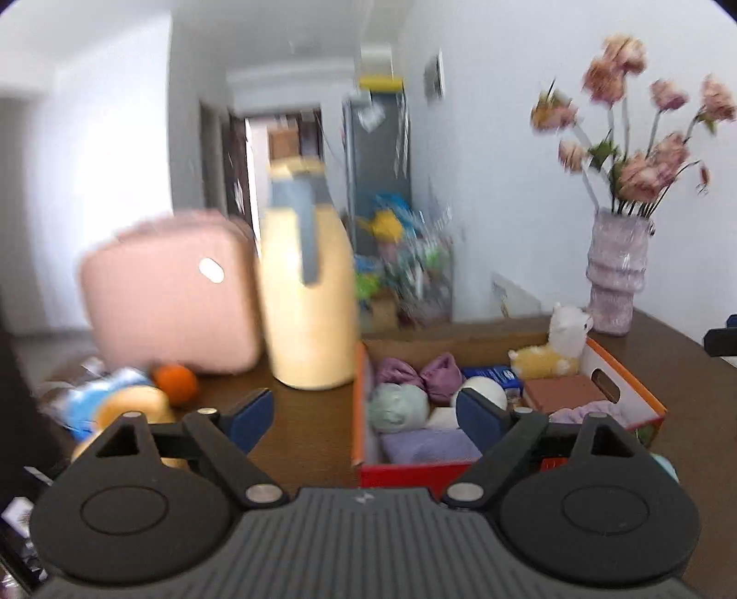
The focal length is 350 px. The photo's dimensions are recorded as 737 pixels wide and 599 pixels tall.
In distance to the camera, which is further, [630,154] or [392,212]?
[392,212]

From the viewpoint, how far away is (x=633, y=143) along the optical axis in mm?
602

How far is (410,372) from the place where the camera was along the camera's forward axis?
17.40 inches

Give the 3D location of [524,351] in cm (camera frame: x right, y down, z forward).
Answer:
(21.7, 6.0, 43.6)

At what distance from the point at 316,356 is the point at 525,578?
0.442 meters

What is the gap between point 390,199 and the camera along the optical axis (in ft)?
8.724

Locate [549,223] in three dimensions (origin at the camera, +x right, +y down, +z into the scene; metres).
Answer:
(0.660, -0.304, 1.095)

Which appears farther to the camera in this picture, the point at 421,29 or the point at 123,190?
the point at 123,190

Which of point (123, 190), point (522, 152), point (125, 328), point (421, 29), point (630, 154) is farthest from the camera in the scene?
point (123, 190)

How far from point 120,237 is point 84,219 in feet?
8.961

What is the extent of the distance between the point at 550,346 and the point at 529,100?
3.637 feet

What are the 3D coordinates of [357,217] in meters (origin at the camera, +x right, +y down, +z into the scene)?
(-0.086, -0.800, 3.008)

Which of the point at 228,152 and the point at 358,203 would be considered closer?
the point at 358,203

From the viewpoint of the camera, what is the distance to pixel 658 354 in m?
0.476

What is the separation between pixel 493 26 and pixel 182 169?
257.0 cm

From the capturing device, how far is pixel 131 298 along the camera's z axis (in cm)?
43.5

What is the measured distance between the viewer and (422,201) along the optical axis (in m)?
2.679

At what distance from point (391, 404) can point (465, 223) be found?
5.632 ft

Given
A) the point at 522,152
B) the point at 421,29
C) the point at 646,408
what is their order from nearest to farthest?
1. the point at 646,408
2. the point at 522,152
3. the point at 421,29

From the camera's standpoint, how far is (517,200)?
129.1cm

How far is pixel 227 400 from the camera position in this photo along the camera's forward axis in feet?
1.507

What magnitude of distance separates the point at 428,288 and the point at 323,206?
71.25 inches

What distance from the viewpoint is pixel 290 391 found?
48.1cm
